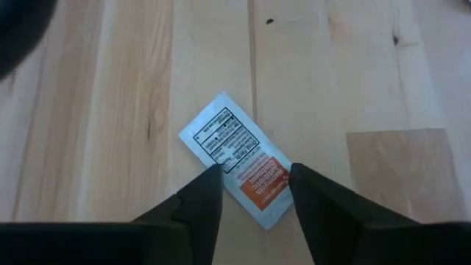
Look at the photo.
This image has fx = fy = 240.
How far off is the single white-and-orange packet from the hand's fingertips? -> Around 0.6 in.
